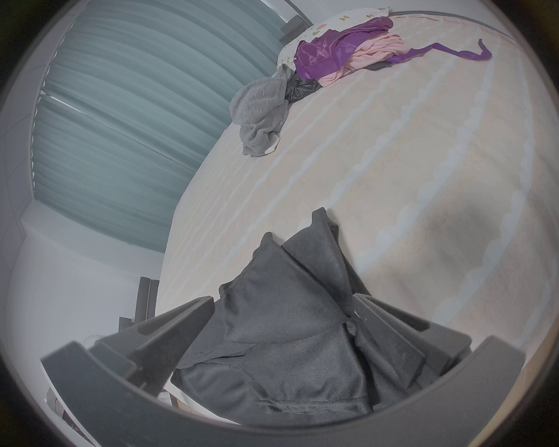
Prompt: The spot at [166, 223] and the spot at [261, 332]: which of them is farther from the lens?
Response: the spot at [166, 223]

Prompt: For this image, is the spot at [366, 237] less than 2.6 inches away from the camera? Write 1 for yes and 0 for no.
Response: 0

Prompt: Am I right that the spot at [250, 292] is closer to the camera than the spot at [203, 288], or not? Write 1 for yes and 0 for no.
Response: 1

Prompt: distance camera the spot at [198, 308]
Measure in inches.
Response: about 2.9 inches

Prompt: Tell me the distance from the viewpoint to the spot at [242, 341]. Measure in inches.
Response: about 6.7 inches

Prompt: Tell me the distance between the spot at [203, 288] and the spot at [242, 341]. Measure in inches.
Response: about 7.5 inches

Prompt: Measure how far the spot at [250, 292] and the spot at [166, 223] are from each other. Measure in inches.
Response: about 88.3 inches

